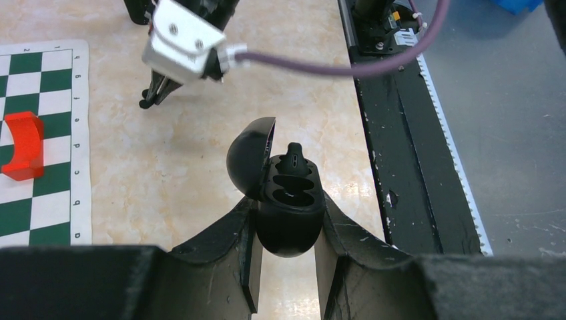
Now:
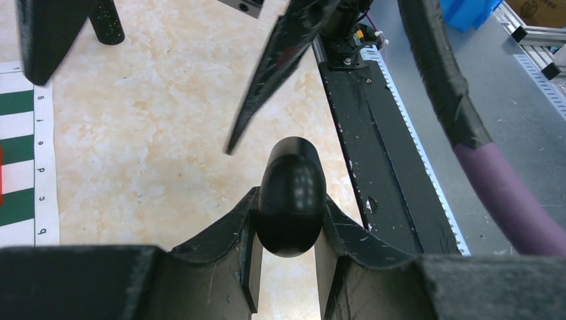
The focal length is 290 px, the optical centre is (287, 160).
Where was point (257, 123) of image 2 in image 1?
[281, 109]
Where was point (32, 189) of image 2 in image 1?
[68, 163]
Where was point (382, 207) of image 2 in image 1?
[403, 202]
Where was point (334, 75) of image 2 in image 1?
[364, 60]
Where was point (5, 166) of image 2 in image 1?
[45, 140]
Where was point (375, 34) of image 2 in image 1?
[413, 16]
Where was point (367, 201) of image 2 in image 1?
[388, 194]
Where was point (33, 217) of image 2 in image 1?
[68, 189]
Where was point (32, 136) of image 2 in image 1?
[69, 113]
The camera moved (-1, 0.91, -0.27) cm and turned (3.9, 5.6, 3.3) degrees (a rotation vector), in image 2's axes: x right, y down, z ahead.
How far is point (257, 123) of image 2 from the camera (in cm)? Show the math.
Match in image 1: (281, 109)
Lens distortion: small
With the camera's turn undone = (281, 109) rotated by (-3.9, -5.6, -3.3) degrees = (250, 130)
Disparity in x = 250 - 257 = -7 px, too small to triangulate
Estimated depth: about 41.7 cm
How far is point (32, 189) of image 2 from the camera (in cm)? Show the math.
Match in image 1: (68, 163)
Lens distortion: small
With the camera's turn undone = (68, 163) rotated by (-3.9, -5.6, -3.3) degrees = (20, 199)
Disparity in x = 20 - 32 = -12 px
Pixels from centre = 20 - 287 = -267 px
Depth = (focal length * move right - pixels from centre * move ahead) / disparity = (290 * (-1) - (-267) * (-0.27)) / (-12) = (-290 - 72.09) / (-12) = -362.09 / (-12) = 30.2 cm
